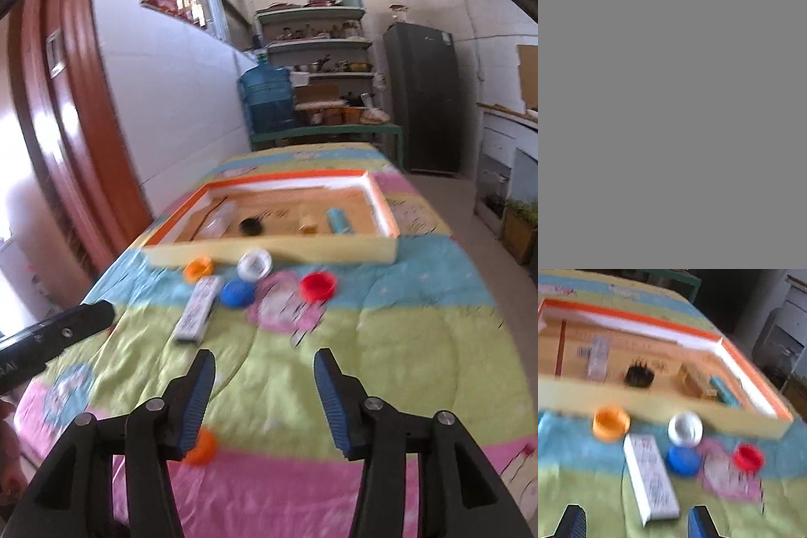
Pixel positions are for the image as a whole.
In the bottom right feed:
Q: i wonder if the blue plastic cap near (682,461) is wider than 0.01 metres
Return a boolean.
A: true
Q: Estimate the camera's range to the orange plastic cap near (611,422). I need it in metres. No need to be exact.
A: 0.26
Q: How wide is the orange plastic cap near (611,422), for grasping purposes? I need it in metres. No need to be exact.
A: 0.03
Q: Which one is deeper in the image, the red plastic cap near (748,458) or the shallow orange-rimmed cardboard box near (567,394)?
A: red plastic cap
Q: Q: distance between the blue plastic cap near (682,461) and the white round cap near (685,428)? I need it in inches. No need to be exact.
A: 2
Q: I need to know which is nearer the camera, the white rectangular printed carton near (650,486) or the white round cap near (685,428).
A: white rectangular printed carton
